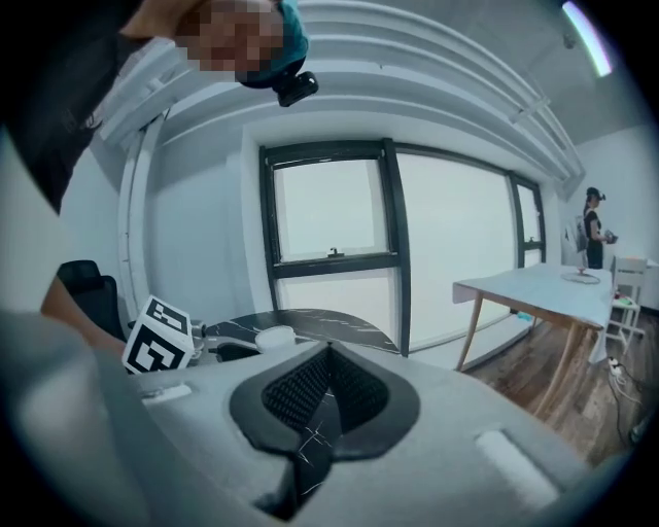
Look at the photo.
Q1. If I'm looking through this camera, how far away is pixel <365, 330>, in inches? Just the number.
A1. 20.0

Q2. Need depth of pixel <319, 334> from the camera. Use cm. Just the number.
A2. 51.8

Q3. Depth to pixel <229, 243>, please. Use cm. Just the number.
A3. 69.9

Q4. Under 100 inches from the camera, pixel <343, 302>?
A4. yes

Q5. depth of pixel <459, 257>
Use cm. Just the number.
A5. 113.1

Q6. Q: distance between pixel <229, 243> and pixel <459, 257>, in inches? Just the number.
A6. 66.5

